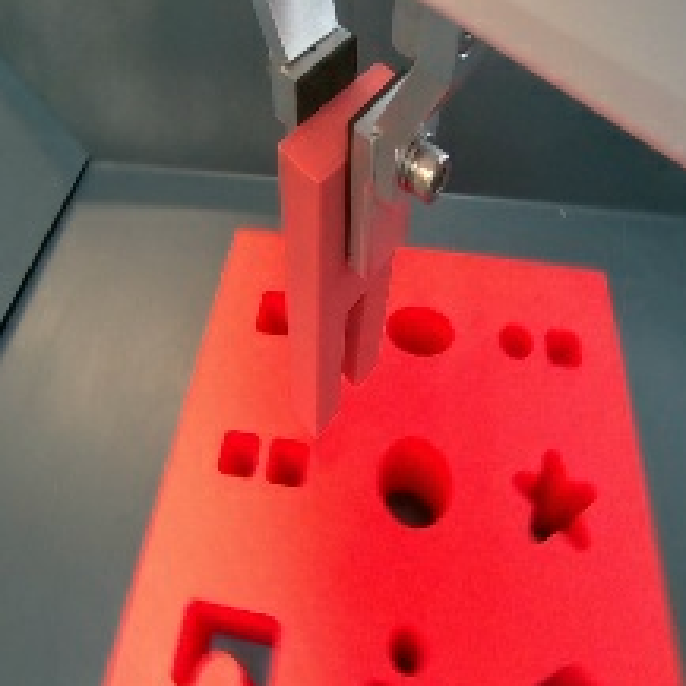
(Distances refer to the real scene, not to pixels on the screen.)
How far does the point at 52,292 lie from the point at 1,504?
12.5cm

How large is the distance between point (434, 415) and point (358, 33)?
0.221 metres

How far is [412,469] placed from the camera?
0.265m

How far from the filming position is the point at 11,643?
0.830 feet

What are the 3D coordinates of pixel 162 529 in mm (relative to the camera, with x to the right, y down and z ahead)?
(-85, 66, 230)

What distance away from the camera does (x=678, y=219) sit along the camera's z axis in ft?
1.282

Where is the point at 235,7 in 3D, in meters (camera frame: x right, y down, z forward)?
(-0.078, -0.183, 0.349)

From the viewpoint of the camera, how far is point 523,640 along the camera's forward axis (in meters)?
0.211

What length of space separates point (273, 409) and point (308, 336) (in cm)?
10.9

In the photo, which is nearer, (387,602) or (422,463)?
(387,602)

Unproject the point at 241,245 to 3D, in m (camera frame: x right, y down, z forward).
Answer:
(-0.065, -0.047, 0.312)

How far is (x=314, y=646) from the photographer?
0.209 m

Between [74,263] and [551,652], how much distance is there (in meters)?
0.365

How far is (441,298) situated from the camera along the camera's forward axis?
0.291m

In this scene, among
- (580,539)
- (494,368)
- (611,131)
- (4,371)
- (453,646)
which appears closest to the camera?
(453,646)

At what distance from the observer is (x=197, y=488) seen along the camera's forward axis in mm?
239

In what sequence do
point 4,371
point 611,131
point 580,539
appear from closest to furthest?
point 580,539 → point 4,371 → point 611,131

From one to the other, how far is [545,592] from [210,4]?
350 millimetres

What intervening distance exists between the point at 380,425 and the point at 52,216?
30.5 centimetres

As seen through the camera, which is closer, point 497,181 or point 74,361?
point 74,361

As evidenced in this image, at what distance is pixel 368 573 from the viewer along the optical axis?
0.222 meters

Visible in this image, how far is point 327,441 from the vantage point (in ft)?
0.823

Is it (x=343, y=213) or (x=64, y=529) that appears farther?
(x=64, y=529)
